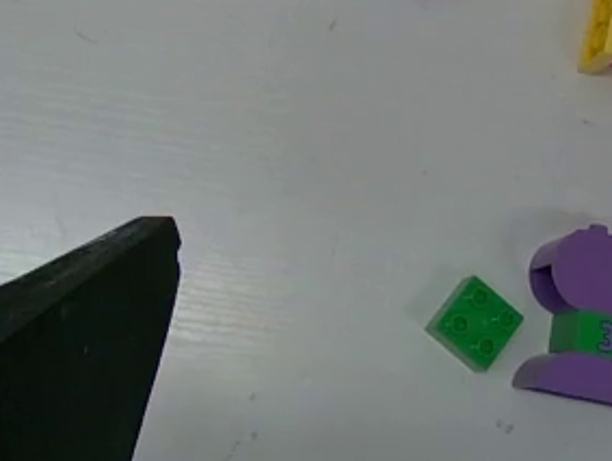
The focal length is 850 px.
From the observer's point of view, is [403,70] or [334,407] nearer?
[334,407]

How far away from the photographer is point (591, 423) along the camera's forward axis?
0.407 meters

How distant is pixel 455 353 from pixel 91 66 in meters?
0.215

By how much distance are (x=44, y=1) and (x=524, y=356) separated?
28.2 centimetres

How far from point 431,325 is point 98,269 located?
0.941 ft

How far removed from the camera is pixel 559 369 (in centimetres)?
37.7

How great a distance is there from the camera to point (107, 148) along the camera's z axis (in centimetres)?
40.2

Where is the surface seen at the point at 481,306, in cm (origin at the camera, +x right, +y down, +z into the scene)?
(8.1, 3.5, 38.7)

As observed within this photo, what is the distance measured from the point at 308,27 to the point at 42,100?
0.128 meters

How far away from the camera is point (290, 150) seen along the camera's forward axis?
0.411 metres

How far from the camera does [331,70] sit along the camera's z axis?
419 millimetres

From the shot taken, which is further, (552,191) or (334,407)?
(552,191)

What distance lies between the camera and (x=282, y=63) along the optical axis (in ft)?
1.367

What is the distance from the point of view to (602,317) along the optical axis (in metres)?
0.383

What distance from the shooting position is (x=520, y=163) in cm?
42.3

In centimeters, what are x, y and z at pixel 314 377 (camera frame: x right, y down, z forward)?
(0.5, 6.6, 39.6)

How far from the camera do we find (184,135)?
0.406 metres

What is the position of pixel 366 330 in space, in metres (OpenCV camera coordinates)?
(0.029, 0.046, 0.402)

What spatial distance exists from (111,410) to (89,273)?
21mm

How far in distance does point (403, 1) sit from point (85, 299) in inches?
13.54

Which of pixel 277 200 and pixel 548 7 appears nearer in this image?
pixel 277 200
